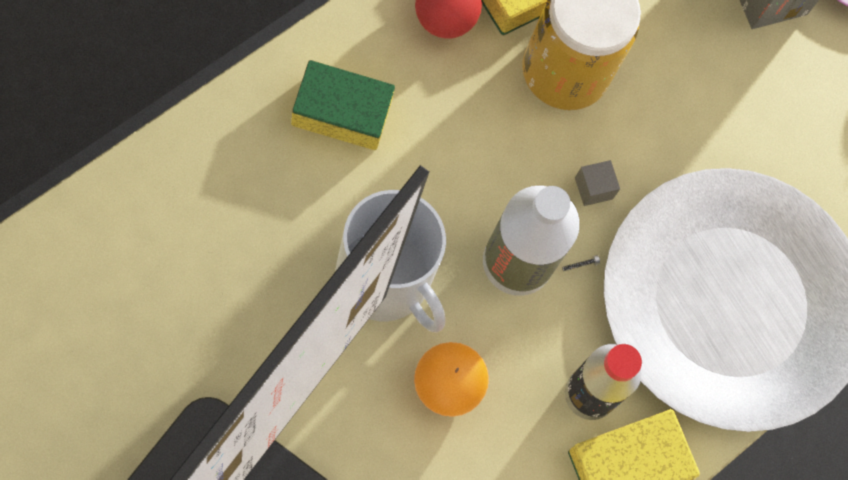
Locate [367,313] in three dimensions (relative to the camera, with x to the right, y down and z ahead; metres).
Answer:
(-0.046, 0.060, 1.273)

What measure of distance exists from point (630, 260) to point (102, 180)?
0.497 meters

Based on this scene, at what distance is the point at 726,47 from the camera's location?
5.088 feet

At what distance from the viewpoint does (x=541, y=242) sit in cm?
132.2

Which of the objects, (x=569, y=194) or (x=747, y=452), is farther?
(x=747, y=452)

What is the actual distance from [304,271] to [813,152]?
517 millimetres

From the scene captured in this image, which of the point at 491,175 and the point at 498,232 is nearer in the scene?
the point at 498,232

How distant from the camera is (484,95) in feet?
4.932

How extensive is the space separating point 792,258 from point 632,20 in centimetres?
28.7

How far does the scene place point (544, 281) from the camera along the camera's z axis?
4.659 ft

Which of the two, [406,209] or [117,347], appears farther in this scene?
[117,347]

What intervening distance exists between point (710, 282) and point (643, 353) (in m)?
0.103

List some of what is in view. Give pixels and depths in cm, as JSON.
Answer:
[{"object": "cube", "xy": [597, 183], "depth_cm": 145.6}, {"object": "bottle", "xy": [604, 381], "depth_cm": 131.8}]

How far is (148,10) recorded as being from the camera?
6.754 feet

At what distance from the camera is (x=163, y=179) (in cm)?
143.8

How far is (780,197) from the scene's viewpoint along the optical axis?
1487 millimetres

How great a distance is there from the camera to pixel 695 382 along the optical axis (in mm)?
1429

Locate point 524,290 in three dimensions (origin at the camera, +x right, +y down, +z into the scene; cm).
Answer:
(9.3, 4.7, 142.8)
